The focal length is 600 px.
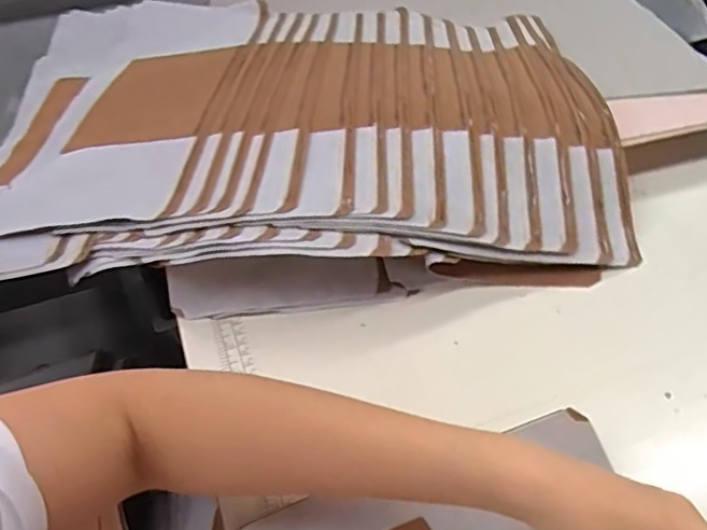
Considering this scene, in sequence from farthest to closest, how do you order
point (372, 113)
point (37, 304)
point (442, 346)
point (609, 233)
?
point (37, 304)
point (372, 113)
point (609, 233)
point (442, 346)

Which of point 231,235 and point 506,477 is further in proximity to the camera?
point 231,235

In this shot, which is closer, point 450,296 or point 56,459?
point 56,459

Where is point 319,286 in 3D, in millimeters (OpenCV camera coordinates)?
(-26, 16, 458)

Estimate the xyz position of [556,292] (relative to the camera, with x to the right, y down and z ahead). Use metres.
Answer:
(0.155, 0.021, 0.457)

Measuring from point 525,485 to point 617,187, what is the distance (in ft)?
1.033

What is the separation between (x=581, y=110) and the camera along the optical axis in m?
0.557

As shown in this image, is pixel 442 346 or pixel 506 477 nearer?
pixel 506 477

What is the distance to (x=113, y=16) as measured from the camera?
80.0cm

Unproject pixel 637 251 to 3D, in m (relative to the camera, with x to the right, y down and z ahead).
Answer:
(0.227, -0.010, 0.481)

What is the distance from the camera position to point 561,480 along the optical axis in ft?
0.899

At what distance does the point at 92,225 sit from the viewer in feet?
1.582

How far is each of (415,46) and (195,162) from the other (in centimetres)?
29.6

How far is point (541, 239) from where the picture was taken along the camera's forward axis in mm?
469

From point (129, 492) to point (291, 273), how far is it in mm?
189

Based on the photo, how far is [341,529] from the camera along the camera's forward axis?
1.114 ft

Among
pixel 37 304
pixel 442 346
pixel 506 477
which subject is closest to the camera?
pixel 506 477

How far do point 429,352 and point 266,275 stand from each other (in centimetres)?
13.4

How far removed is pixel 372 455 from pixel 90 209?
1.086ft

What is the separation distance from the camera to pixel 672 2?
89.3 cm

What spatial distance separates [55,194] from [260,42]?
0.298 m

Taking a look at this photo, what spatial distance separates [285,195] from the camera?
0.469 m

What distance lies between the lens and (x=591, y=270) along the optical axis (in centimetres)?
47.0
